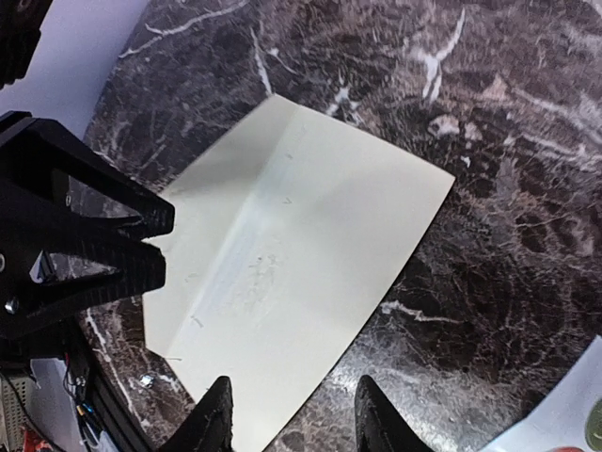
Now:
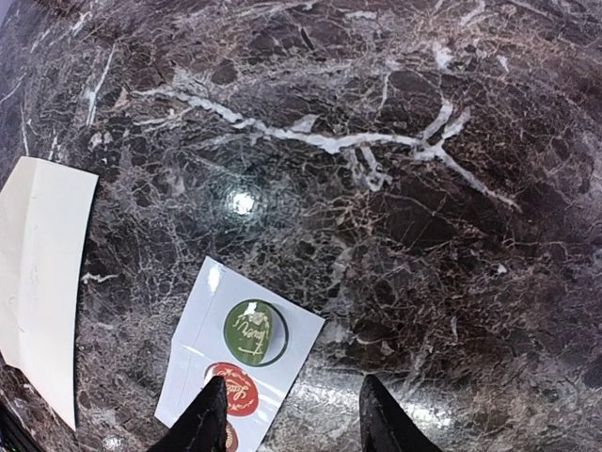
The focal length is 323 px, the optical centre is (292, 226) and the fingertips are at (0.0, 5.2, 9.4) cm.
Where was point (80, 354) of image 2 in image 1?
[323, 393]
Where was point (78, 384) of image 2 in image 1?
[294, 423]
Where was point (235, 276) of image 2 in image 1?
out of view
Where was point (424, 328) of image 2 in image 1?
out of view
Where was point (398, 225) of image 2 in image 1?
out of view
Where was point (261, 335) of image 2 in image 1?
out of view
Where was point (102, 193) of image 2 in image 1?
[458, 205]
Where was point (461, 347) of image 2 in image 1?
out of view
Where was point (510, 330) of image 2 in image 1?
out of view
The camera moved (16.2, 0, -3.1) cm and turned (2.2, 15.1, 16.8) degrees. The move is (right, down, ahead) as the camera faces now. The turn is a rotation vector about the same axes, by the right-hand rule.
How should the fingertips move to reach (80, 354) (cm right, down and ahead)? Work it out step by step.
In image 1: (323, 393)
Lens distortion: too large to triangulate
Depth ~ 19.4 cm
Right of the camera ~ -16.0 cm
Down from the camera ~ 9.6 cm
Offset = (right, down, depth) - fingertips = (-16.0, 9.6, 19.4) - (0.0, 5.2, 9.4) = (-16.0, 4.4, 10.0) cm
Between the fingers? no
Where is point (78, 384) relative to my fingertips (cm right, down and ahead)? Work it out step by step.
In image 1: (294, 423)
Lens distortion: too large to triangulate
Depth ~ 19.6 cm
Right of the camera ~ -17.0 cm
Down from the camera ~ 12.5 cm
Offset = (right, down, depth) - fingertips = (-17.0, 12.5, 19.6) - (0.0, 5.2, 9.4) = (-17.0, 7.3, 10.2) cm
Between the fingers? no
